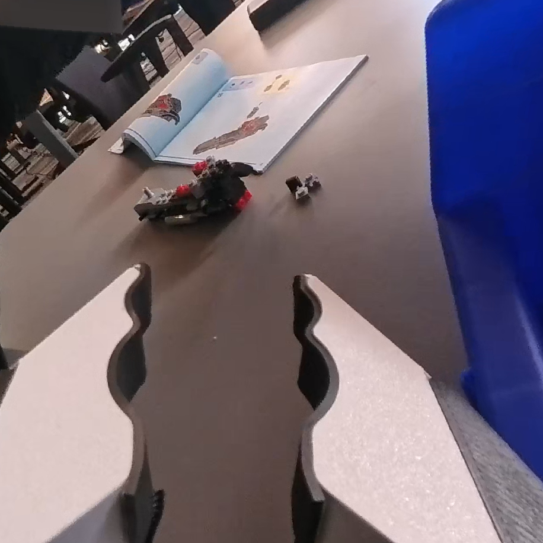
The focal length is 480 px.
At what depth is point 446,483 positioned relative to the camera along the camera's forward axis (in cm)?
7.4

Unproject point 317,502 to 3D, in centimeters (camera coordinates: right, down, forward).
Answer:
(0.6, 3.5, 6.8)

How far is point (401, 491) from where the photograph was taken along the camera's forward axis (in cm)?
7.1

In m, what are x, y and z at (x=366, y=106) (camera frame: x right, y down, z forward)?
(0.060, -0.106, 0.339)

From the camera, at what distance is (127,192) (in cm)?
49.0

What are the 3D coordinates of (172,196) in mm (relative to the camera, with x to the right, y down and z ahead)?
(-79, -55, 368)

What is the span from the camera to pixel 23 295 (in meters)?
0.46

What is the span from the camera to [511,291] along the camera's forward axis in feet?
0.40

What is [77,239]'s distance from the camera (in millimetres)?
481

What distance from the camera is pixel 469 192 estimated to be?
0.15 metres

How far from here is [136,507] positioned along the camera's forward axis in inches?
2.66

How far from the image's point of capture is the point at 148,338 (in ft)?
0.95
